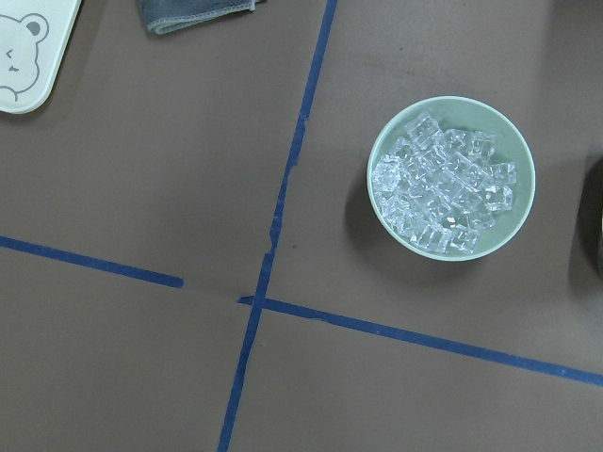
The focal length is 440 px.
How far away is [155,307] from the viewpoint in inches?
15.88

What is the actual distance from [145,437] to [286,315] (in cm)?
16.8

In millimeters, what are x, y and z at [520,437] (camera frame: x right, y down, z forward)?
(195, 191, 389)

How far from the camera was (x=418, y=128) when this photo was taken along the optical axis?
375 mm

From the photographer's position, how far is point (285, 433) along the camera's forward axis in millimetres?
392

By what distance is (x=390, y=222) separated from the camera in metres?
0.367

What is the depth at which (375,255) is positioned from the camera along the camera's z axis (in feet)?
1.328

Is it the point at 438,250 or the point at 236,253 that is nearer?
the point at 438,250

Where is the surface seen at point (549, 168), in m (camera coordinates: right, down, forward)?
(0.232, -0.053, 0.409)

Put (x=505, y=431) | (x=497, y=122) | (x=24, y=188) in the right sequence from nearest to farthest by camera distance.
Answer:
(x=497, y=122) → (x=505, y=431) → (x=24, y=188)

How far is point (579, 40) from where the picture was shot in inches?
16.54

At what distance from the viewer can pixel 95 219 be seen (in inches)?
16.19

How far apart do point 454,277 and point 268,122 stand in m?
0.227

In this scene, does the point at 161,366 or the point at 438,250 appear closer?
the point at 438,250

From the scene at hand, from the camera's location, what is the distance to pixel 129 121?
0.419 metres

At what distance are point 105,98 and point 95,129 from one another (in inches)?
1.25

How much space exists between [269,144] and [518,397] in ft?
1.067

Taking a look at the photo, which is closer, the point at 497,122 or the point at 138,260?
the point at 497,122

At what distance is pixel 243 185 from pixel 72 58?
212mm

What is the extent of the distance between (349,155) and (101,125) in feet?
0.787

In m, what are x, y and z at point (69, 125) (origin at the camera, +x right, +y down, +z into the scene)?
(-0.225, -0.095, 0.420)

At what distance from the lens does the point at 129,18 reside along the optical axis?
1.406ft

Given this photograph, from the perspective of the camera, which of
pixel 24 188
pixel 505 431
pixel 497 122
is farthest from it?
pixel 24 188
